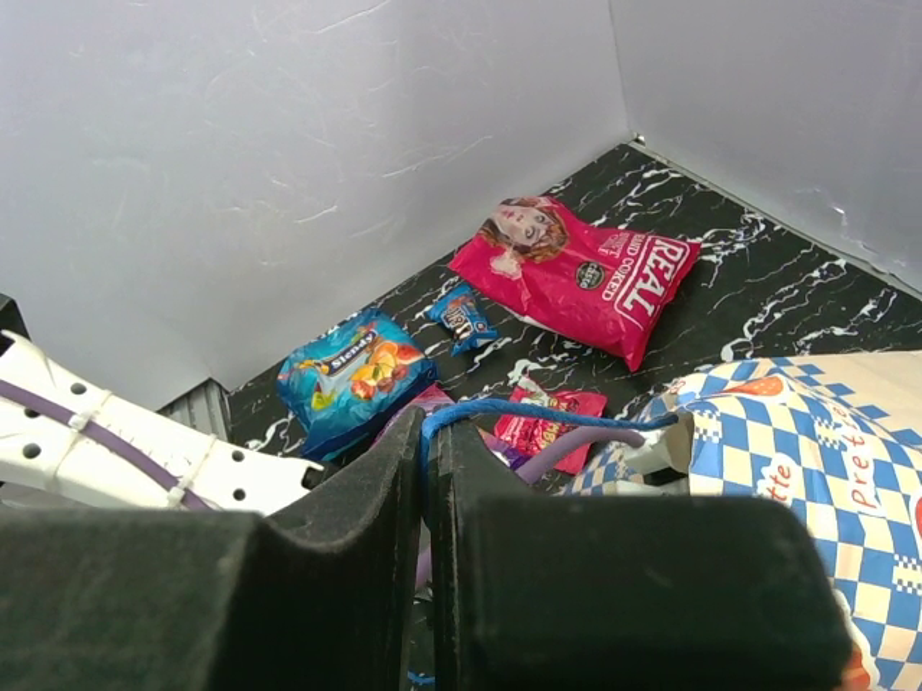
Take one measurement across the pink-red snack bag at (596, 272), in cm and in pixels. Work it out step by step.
Physical span ≈ 21.7 cm
Endpoints: (488, 219), (664, 306)
Apparent span = √((664 - 488)² + (306 - 219)²) = 196 px
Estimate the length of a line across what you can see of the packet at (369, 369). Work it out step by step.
Physical span ≈ 16.2 cm
Endpoints: (296, 415), (413, 342)
Apparent span = √((413 - 296)² + (415 - 342)²) = 138 px
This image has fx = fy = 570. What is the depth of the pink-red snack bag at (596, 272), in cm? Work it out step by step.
Distance from the camera = focal length × physical span / apparent span = 570 × 21.7 / 196 = 63.1 cm
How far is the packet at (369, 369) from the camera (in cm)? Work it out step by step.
Distance from the camera = focal length × physical span / apparent span = 570 × 16.2 / 138 = 66.9 cm
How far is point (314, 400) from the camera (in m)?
0.644
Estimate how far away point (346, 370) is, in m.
0.686
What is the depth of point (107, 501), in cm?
27.0
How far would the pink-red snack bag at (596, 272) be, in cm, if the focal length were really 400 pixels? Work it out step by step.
Distance from the camera = focal length × physical span / apparent span = 400 × 21.7 / 196 = 44.3 cm
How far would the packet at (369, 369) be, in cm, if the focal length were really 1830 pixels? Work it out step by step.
Distance from the camera = focal length × physical span / apparent span = 1830 × 16.2 / 138 = 214.8 cm
